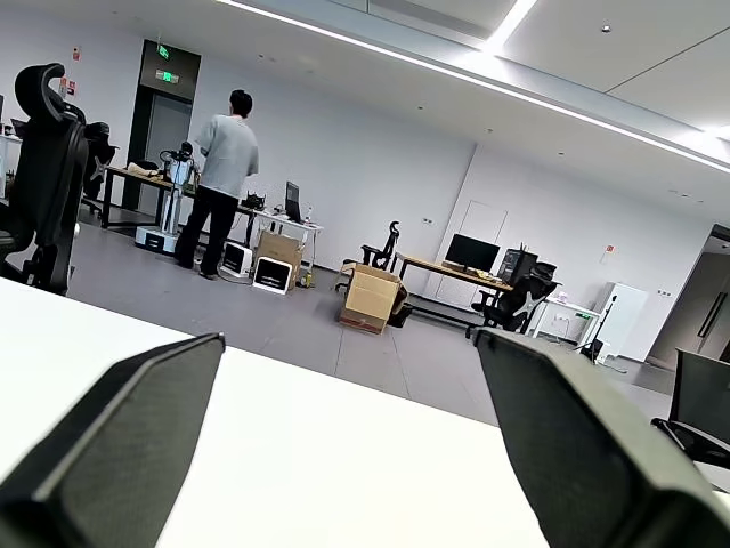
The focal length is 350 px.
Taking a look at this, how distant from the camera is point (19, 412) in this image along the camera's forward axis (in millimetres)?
282

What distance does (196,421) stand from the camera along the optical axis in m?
0.083

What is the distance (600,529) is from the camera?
54 millimetres

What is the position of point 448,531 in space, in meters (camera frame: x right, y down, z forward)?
(0.074, 0.195, 0.293)

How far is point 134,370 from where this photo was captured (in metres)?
0.064

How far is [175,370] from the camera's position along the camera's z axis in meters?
0.073

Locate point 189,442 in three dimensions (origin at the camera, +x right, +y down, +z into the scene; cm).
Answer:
(-3.9, 3.3, 8.0)

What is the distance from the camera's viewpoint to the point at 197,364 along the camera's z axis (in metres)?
0.083

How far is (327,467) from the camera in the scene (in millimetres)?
323

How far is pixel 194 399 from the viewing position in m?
0.082

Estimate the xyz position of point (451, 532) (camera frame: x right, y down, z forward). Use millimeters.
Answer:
(76, 196, 292)

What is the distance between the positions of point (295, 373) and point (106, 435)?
0.412m

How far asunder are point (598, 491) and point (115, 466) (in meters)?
0.078

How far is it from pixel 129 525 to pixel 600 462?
0.079 meters

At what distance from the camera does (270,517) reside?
258 mm

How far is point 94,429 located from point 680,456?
89mm
